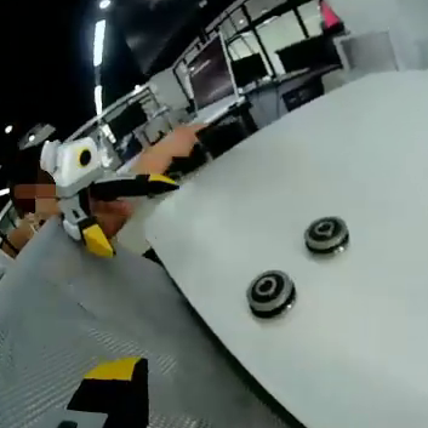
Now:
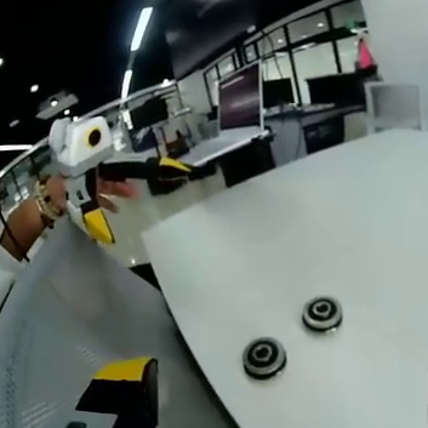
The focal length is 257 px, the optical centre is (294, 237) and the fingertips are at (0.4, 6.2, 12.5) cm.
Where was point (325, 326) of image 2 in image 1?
[330, 246]
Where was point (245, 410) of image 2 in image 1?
[255, 356]
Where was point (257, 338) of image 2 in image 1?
[260, 274]
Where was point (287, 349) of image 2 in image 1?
[294, 279]
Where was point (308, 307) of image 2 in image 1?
[310, 230]
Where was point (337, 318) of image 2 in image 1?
[342, 235]
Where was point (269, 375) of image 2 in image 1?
[277, 310]
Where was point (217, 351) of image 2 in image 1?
[221, 299]
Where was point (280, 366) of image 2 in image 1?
[288, 298]
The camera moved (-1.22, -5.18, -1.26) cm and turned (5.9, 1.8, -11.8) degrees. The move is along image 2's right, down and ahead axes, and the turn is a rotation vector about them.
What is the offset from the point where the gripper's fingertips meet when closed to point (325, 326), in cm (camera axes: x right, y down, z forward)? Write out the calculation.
Same point in image 1: (330, 246)
Lens distortion: too large to triangulate
Depth by eye ≈ 24.8 cm
Right of the camera ≈ 3.2 cm
Down from the camera ≈ 9.1 cm
From the fingertips = (right, down, depth) − fingertips = (3.2, 9.1, 24.8) − (0.4, 6.2, 12.5) = (2.8, 2.9, 12.3) cm
Is that point where the fingertips would close? no
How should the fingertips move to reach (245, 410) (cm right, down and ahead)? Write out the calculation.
Same point in image 1: (255, 356)
Lens distortion: too large to triangulate
Depth by eye ≈ 19.5 cm
Right of the camera ≈ -4.5 cm
Down from the camera ≈ 16.0 cm
From the fingertips = (right, down, depth) − fingertips = (-4.5, 16.0, 19.5) − (0.4, 6.2, 12.5) = (-4.9, 9.8, 7.0) cm
Is that point where the fingertips would close? no
